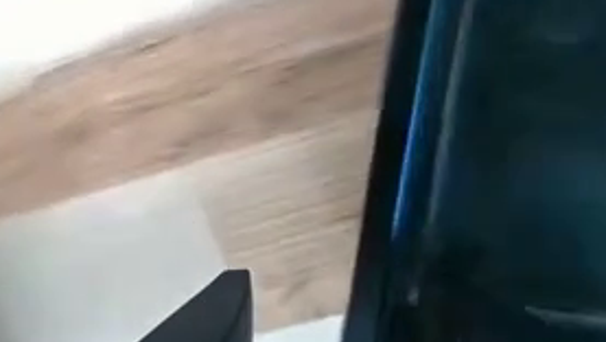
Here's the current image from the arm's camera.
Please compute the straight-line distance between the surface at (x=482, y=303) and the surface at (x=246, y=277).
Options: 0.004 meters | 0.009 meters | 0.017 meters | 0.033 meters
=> 0.033 meters
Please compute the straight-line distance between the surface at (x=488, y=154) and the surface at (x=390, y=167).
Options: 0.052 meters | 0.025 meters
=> 0.052 meters
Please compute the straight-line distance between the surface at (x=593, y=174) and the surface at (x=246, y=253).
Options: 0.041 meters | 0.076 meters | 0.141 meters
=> 0.076 meters
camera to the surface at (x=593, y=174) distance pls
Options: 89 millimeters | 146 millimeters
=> 146 millimeters
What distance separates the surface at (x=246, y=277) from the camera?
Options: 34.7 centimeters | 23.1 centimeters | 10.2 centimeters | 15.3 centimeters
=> 10.2 centimeters
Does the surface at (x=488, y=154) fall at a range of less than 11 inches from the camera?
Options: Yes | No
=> Yes
